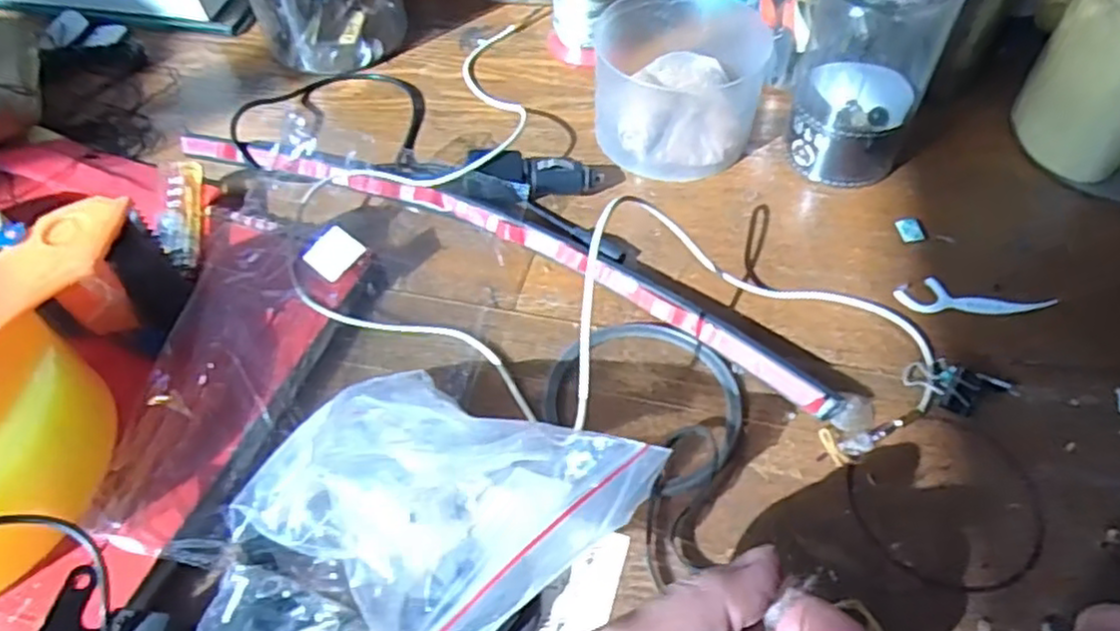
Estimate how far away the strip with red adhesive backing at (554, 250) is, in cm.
37.0
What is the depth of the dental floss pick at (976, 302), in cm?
35.0
